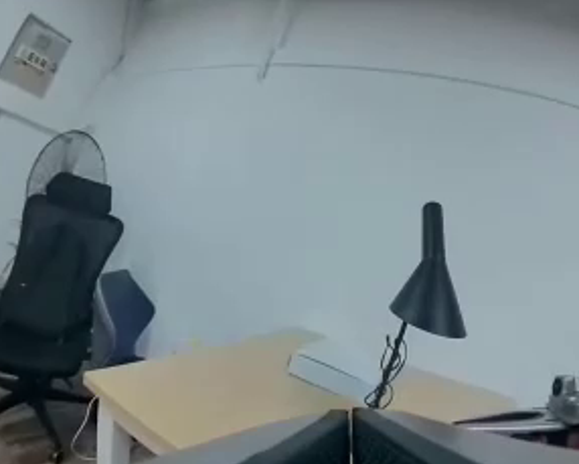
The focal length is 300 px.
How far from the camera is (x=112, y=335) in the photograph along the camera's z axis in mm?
899

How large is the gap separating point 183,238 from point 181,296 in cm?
33.3

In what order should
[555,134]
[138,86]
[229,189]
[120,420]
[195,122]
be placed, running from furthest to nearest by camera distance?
1. [138,86]
2. [195,122]
3. [229,189]
4. [555,134]
5. [120,420]

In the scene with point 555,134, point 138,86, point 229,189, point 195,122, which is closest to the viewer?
point 555,134

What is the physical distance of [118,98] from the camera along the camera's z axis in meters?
2.373

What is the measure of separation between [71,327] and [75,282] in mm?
199

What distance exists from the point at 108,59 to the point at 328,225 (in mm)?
2668

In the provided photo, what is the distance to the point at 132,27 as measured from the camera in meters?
2.581

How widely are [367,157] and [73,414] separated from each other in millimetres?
1880

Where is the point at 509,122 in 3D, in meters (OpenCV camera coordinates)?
(0.987, -0.526, 1.148)

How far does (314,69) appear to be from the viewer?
5.373ft

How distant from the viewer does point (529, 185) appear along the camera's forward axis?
1069 millimetres

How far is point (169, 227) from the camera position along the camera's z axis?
1819mm

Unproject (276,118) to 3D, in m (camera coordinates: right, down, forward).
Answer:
(-0.082, -0.629, 1.665)

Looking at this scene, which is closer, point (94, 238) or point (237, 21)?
point (94, 238)

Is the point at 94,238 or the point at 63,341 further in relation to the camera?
the point at 94,238

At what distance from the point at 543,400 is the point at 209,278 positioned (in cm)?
169.2

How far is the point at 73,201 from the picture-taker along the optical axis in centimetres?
140.2

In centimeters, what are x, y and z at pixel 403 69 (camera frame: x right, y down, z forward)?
(56.5, -85.2, 141.5)

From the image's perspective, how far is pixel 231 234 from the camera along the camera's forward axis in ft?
5.321

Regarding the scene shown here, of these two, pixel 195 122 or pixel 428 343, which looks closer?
pixel 428 343

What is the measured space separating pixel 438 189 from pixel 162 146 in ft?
5.625

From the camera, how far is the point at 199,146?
72.94 inches
